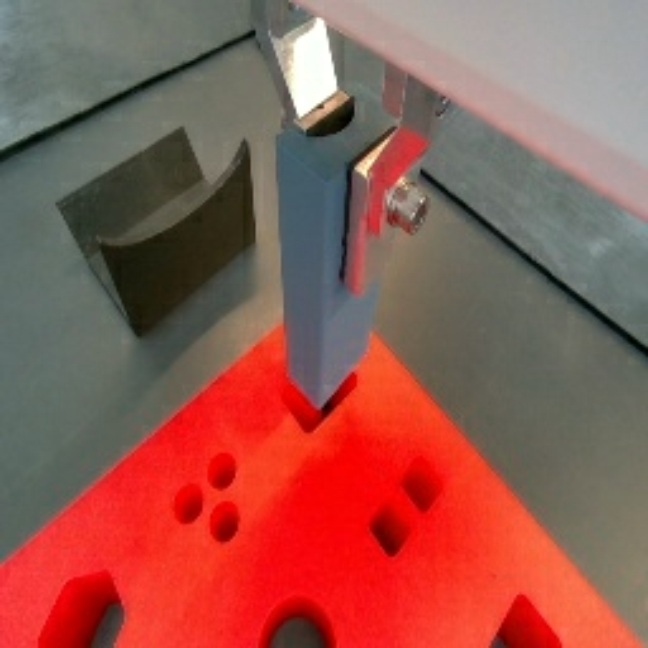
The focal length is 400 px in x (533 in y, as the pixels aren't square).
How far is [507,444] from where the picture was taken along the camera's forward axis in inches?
10.89

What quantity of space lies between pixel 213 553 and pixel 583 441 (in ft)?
0.84

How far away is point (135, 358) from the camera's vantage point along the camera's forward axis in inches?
11.58

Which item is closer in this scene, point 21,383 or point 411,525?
point 411,525

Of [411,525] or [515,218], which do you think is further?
[515,218]

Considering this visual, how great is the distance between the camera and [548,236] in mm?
348

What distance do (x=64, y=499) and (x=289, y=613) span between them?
15.3cm

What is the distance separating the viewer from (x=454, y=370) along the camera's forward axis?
0.992ft

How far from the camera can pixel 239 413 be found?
8.80 inches

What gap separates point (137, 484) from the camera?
202mm

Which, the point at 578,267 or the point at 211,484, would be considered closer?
the point at 211,484

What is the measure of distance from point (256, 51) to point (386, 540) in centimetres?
46.8

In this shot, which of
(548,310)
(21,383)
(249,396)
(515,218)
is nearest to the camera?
(249,396)

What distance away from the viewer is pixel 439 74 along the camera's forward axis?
7.4 centimetres

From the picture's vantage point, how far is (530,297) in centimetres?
33.9

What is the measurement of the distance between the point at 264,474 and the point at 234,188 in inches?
6.76

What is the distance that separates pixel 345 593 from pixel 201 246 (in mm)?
213

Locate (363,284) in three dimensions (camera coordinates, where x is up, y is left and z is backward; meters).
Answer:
(0.012, -0.017, -0.147)

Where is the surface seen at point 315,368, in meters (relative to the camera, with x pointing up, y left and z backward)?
(-0.014, 0.001, -0.176)

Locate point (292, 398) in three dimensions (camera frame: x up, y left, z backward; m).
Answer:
(-0.032, 0.014, -0.238)

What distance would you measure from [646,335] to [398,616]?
281 millimetres

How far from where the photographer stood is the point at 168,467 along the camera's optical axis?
0.681 ft

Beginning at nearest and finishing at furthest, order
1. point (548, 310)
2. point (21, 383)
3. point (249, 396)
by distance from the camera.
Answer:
point (249, 396), point (21, 383), point (548, 310)
